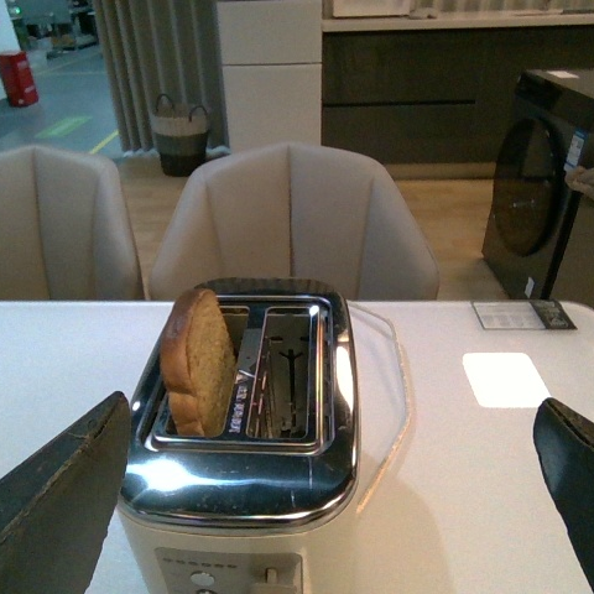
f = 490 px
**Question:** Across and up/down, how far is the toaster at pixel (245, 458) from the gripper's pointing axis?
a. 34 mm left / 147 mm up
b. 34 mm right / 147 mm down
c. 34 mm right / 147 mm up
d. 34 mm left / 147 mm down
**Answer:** d

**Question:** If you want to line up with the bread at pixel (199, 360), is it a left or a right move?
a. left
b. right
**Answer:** a

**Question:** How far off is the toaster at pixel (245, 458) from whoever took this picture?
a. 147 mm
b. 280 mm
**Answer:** b

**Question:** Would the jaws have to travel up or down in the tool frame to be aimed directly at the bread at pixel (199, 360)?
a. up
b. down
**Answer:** b

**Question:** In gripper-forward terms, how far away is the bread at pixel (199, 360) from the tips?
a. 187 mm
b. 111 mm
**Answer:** a

